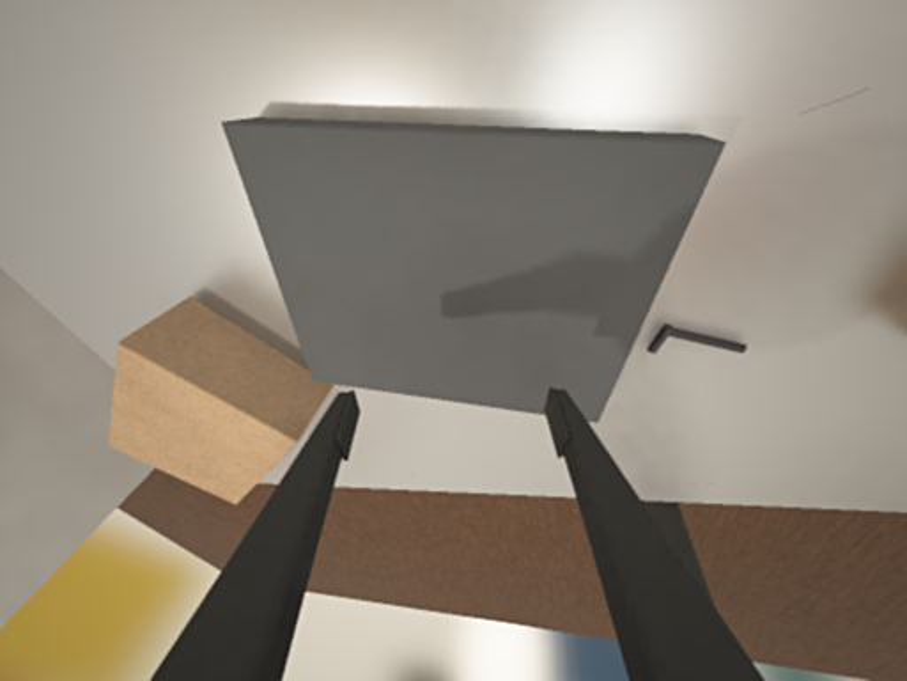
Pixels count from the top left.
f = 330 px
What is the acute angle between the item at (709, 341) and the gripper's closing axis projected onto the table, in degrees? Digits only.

10

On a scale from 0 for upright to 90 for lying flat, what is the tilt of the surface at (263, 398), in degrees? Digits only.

0

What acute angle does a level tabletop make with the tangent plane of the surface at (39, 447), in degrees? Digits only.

90

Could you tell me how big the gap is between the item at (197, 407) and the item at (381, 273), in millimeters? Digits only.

22

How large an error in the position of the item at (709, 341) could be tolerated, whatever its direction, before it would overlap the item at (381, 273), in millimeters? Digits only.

17

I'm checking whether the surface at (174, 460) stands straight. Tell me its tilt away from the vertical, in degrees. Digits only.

90

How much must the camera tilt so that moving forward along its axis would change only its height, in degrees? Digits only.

39

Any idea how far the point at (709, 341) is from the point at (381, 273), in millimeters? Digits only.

167

